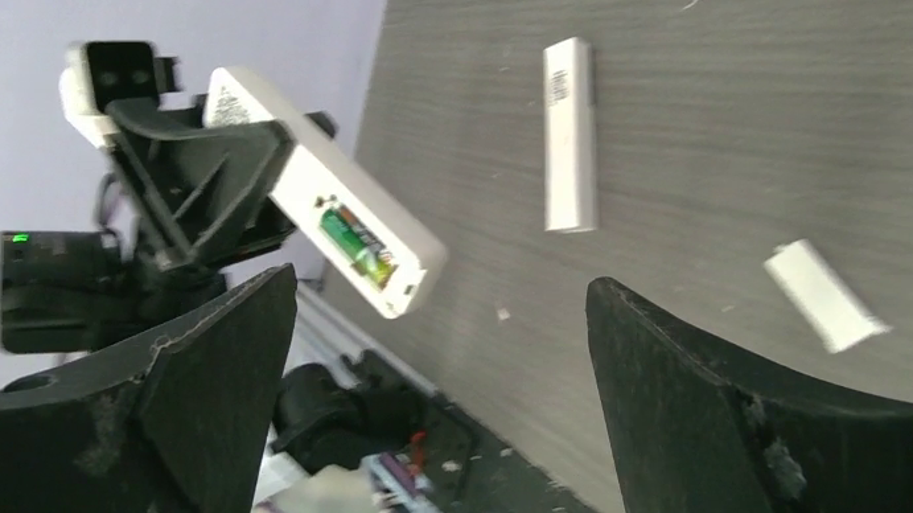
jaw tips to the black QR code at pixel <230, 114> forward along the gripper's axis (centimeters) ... 13.2
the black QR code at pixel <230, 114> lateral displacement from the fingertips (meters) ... 0.103 to the left
